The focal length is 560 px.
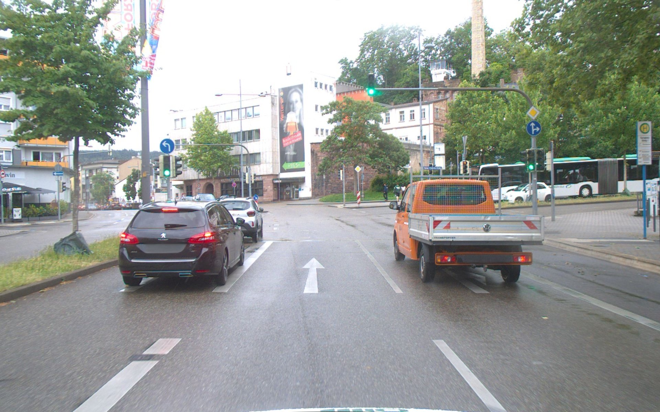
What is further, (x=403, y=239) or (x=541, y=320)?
(x=403, y=239)

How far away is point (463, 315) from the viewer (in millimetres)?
7595

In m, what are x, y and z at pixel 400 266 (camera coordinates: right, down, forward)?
(1.50, 1.41, 12.79)

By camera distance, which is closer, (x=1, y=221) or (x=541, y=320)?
(x=541, y=320)

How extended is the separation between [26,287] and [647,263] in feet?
41.4

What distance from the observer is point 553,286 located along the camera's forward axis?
31.4 feet

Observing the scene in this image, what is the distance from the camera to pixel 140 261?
8.77 m

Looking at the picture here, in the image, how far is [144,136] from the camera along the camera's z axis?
19.0 meters

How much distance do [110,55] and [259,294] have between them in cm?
696

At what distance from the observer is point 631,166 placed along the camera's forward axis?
1715 inches

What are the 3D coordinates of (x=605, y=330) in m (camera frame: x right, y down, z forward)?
(3.35, 1.51, 6.88)

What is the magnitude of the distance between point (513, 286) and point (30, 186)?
49812 millimetres

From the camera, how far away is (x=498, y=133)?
39.4 metres

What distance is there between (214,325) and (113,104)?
8011mm

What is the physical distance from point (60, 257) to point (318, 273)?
5892 mm

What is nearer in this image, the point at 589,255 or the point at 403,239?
the point at 403,239

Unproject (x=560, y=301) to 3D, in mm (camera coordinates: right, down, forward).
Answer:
(3516, 1476, 8673)

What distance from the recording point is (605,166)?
4369cm

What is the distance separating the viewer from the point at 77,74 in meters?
12.1

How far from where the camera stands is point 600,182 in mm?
43812

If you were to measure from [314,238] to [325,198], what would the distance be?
4360cm

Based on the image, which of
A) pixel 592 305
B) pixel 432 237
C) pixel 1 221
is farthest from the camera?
pixel 1 221

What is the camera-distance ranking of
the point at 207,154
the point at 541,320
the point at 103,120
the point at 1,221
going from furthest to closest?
1. the point at 207,154
2. the point at 1,221
3. the point at 103,120
4. the point at 541,320
